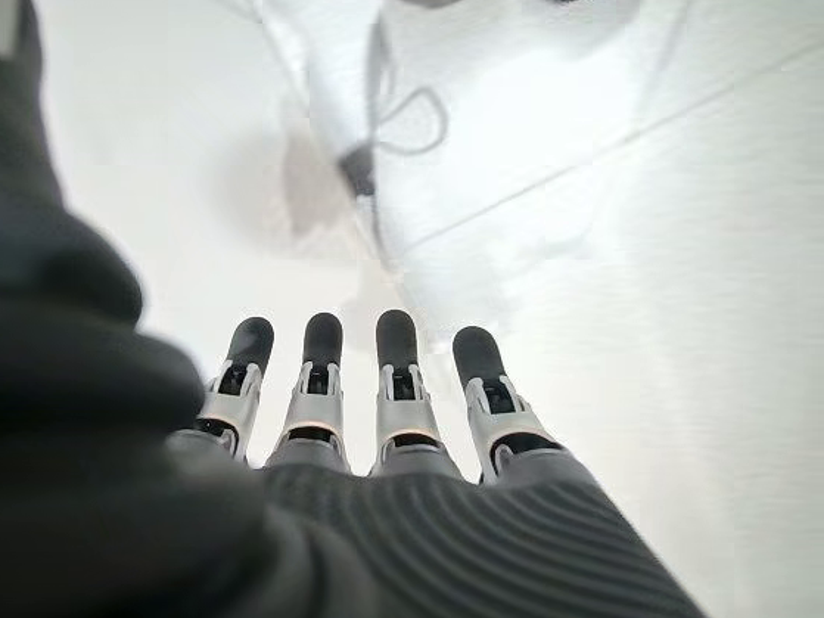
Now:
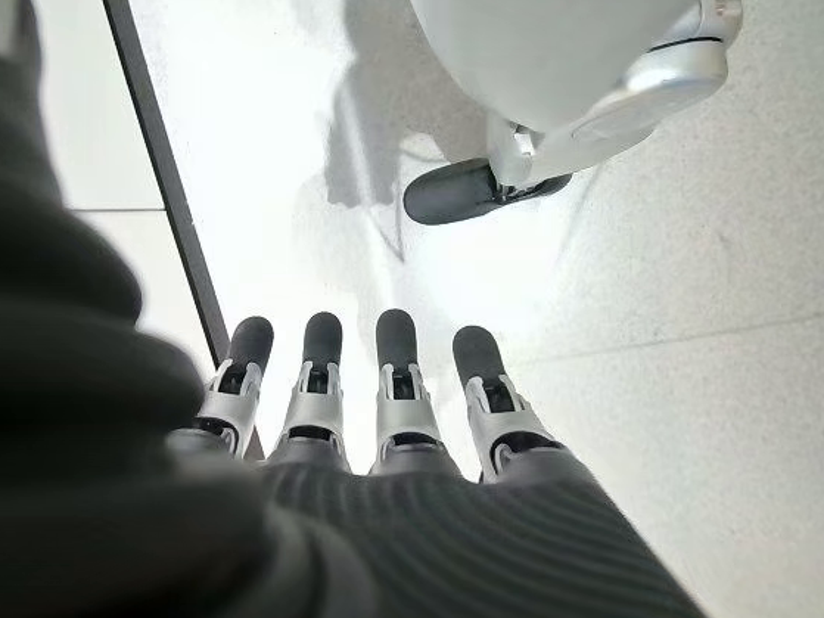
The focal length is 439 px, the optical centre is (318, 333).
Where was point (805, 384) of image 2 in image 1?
out of view
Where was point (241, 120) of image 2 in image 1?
out of view
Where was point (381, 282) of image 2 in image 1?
[512, 39]
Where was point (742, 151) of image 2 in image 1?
out of view
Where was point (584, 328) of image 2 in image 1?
[779, 19]
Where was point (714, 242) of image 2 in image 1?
out of view
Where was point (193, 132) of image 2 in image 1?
out of view
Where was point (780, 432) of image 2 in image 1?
out of view
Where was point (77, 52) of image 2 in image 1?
out of view
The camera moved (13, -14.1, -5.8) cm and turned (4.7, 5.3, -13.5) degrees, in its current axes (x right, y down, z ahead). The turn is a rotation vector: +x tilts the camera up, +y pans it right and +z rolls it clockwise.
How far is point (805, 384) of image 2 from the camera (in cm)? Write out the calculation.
Same point in image 1: out of view, so can't triangulate
Estimated depth ≈ 43.8 cm
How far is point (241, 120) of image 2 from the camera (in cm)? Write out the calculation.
Same point in image 1: out of view, so can't triangulate
Estimated depth ≈ 52.0 cm
